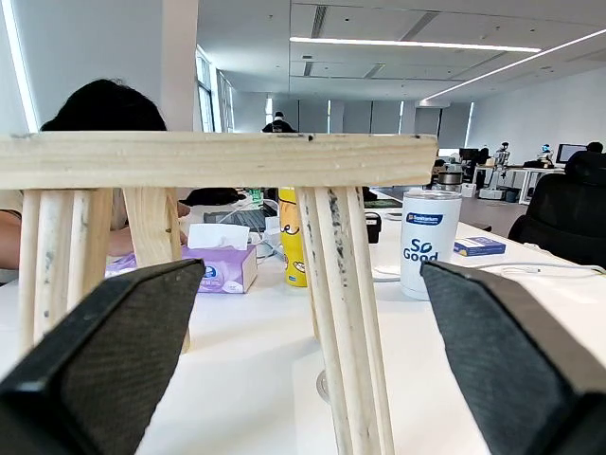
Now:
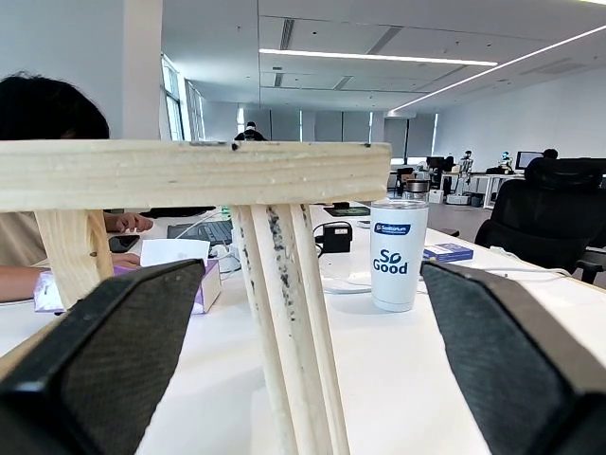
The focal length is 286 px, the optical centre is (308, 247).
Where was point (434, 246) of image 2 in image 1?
[464, 240]
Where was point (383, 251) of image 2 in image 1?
[413, 240]
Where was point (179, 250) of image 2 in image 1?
[222, 234]
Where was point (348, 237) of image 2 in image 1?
[377, 228]
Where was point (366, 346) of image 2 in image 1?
[395, 329]
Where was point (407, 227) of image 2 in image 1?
[439, 217]
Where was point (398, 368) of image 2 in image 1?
[425, 350]
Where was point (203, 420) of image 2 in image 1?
[249, 381]
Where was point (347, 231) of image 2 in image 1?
[376, 222]
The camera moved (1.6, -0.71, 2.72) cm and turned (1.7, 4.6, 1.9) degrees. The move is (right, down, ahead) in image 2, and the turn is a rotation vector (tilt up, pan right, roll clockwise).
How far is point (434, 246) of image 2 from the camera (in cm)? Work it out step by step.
In image 1: (464, 240)
Lens distortion: small
With the camera's turn undone = (464, 240) rotated by (-1.7, -4.6, -1.9) degrees = (435, 244)
Disparity in y = 244 - 246 = -2 px, too small to triangulate
Depth by eye ≈ 71.5 cm
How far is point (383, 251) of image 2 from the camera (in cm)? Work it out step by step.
In image 1: (413, 240)
Lens distortion: small
With the camera's turn undone = (413, 240) rotated by (-1.7, -4.6, -1.9) degrees = (387, 246)
Disparity in y = 246 - 251 = -5 px, too small to triangulate
Depth by eye ≈ 43.0 cm
